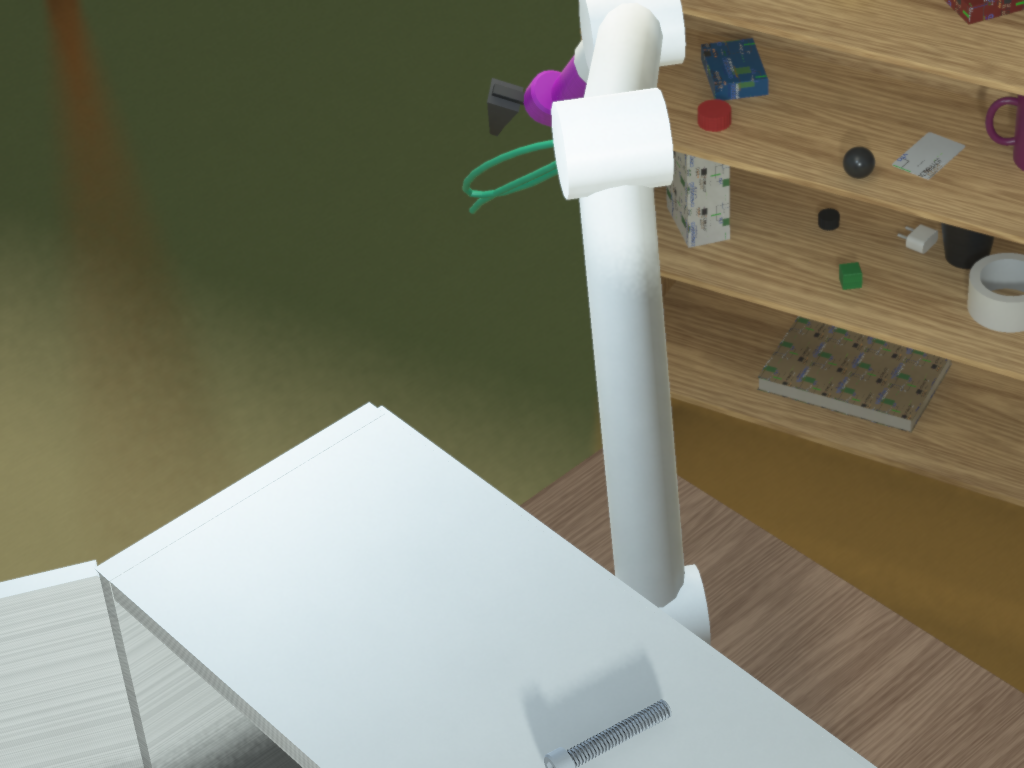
How much depth separates the surface at (4, 568) from the surface at (178, 143)?
=> Depth difference is 0.71m.
Given the bolt @ (608, 737) and the surface at (810, 627), return the one closer to the camera.
=> I'd say the bolt @ (608, 737).
Where along the depth axis is the surface at (597, 102), counting from the camera?
=> It's 1.77m away.
Measure how far the surface at (4, 568) and the bolt @ (608, 737) are from each other.
=> approx 2.19m
Depth reading at the surface at (548, 650)?
=> Roughly 1.30m.
is the surface at (48, 697) further away than 0.6m from cam
Answer yes or no.
=> yes
